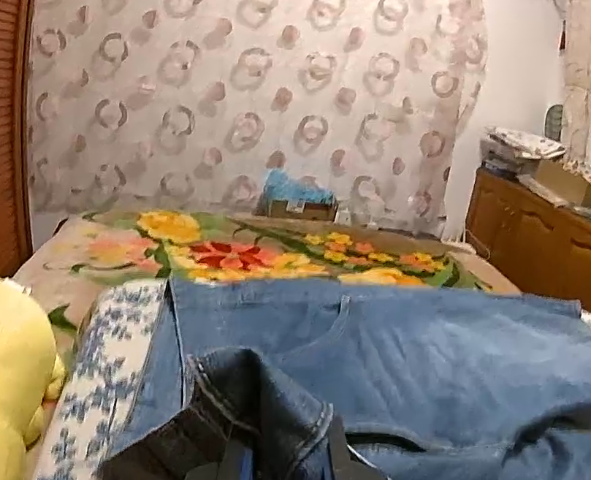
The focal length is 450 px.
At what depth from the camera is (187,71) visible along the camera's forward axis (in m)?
1.93

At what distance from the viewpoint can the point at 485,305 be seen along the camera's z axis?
494mm

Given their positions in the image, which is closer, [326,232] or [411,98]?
[326,232]

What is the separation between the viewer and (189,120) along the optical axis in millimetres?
2010

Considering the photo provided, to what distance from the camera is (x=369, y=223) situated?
89.98 inches

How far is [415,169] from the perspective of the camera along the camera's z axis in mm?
2238

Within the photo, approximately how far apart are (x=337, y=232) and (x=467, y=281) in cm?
47.0

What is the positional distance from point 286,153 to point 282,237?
0.83m

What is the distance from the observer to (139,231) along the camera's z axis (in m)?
1.27

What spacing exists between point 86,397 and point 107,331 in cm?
8.8

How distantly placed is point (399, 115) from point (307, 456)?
222.1cm

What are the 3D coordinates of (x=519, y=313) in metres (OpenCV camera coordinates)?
(0.270, 0.080, 0.494)

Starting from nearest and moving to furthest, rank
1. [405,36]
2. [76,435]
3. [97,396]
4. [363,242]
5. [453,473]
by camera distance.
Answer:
[453,473] < [76,435] < [97,396] < [363,242] < [405,36]

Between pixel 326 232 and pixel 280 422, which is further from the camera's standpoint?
pixel 326 232

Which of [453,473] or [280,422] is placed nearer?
[280,422]

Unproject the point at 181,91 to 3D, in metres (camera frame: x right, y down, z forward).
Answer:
(-0.509, -0.693, 1.958)

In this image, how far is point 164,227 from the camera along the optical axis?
1344mm

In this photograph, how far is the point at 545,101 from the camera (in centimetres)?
223.9

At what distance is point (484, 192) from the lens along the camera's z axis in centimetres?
225.9

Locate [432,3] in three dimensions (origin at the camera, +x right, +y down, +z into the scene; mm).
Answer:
(673, -1211, 1978)

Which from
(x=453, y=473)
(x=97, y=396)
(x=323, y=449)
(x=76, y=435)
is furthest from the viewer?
(x=97, y=396)

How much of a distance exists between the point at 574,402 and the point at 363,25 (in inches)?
80.90

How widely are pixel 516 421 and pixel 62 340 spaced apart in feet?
2.16
